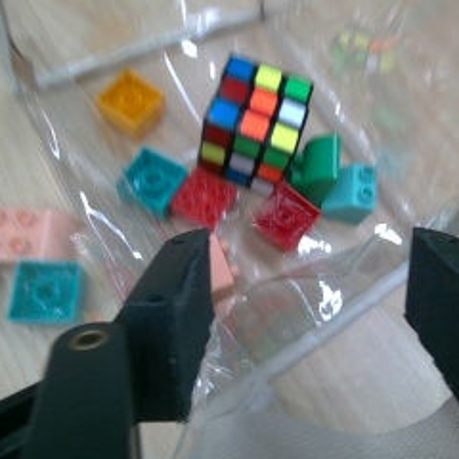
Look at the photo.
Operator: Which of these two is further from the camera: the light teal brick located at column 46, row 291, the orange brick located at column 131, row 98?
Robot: the orange brick
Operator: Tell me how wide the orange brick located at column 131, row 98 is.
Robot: 36 millimeters
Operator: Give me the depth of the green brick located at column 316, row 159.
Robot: 256 millimeters
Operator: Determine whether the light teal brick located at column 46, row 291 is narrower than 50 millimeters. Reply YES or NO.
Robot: YES
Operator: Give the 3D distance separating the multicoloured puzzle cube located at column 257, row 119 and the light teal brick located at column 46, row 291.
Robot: 148 millimeters
